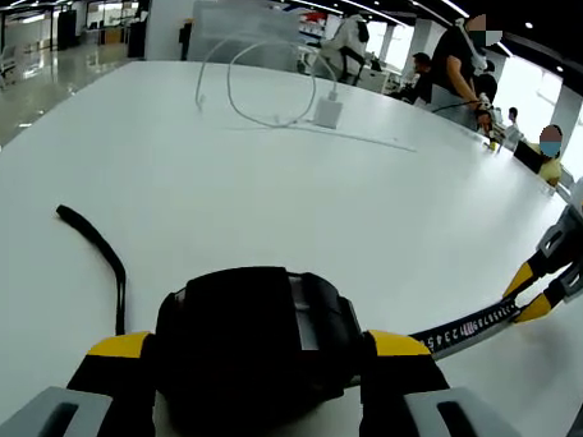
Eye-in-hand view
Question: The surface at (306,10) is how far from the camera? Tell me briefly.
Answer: About 4.992 metres.

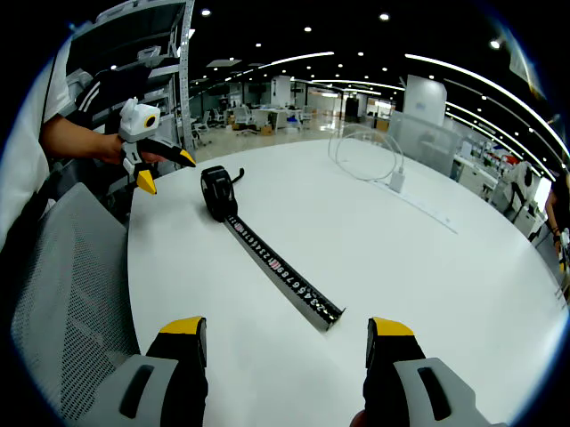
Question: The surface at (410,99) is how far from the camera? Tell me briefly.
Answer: About 3.393 metres.

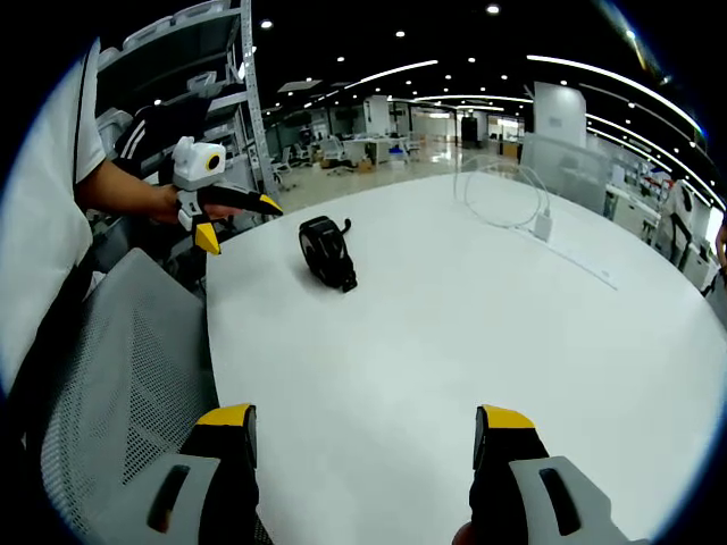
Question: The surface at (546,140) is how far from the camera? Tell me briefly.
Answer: About 0.726 metres.

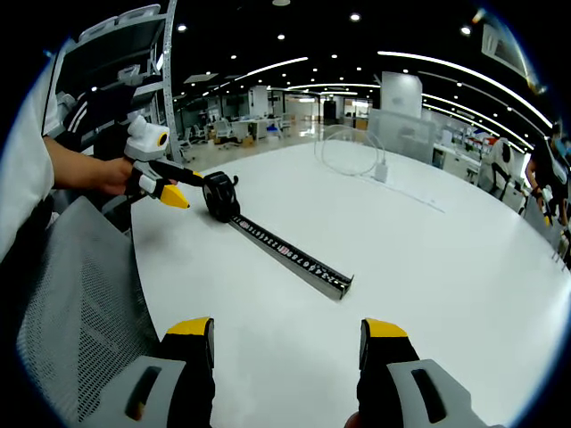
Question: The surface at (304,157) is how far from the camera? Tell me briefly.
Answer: About 0.666 metres.

